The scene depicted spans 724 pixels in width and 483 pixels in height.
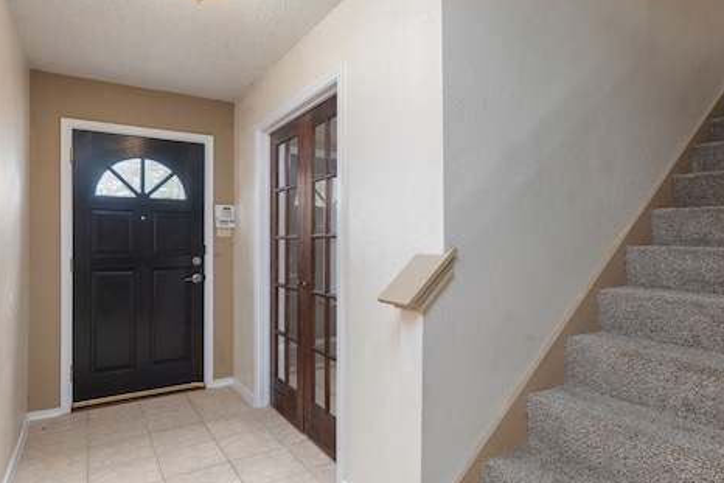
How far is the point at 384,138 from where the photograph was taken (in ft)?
6.19

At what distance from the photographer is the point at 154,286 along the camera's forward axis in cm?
344

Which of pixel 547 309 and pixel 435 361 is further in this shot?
pixel 547 309

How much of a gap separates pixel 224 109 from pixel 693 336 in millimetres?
3545

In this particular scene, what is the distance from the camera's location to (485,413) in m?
1.69

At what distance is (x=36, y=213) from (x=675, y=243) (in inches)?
154

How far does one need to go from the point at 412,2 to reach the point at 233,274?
106 inches

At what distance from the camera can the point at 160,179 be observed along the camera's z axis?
3.47 m

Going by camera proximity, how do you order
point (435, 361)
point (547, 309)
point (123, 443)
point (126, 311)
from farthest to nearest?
point (126, 311), point (123, 443), point (547, 309), point (435, 361)

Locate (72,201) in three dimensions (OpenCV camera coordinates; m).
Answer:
(-2.10, -0.29, 3.17)

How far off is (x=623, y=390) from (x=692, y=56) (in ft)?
6.71

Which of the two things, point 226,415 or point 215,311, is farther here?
point 215,311

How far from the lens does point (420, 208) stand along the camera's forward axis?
1.68 meters

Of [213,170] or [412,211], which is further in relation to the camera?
[213,170]

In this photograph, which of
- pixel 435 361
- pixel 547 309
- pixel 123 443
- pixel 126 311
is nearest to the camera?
pixel 435 361

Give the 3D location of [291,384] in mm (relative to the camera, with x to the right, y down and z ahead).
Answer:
(-478, 970, 2949)

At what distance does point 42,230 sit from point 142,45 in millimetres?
1483

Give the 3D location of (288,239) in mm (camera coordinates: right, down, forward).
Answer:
(-507, -10, 2998)

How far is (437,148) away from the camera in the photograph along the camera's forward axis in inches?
62.3

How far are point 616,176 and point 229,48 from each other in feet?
7.70

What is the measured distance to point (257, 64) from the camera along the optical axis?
9.77ft

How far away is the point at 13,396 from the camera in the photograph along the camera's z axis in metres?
2.41

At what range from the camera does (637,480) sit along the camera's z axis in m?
1.41
